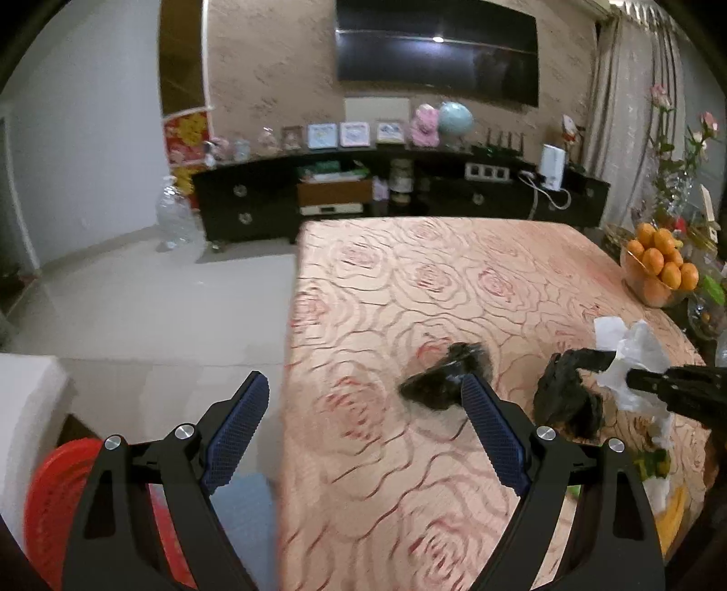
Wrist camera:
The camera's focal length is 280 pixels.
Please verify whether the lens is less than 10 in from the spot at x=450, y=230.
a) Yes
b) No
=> b
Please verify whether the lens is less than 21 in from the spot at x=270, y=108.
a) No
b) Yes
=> a
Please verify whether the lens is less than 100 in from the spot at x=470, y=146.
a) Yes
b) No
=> a
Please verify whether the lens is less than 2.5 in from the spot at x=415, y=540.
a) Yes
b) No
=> b
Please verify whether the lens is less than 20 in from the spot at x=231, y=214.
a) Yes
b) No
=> b
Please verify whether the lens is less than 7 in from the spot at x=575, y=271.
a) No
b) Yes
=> a
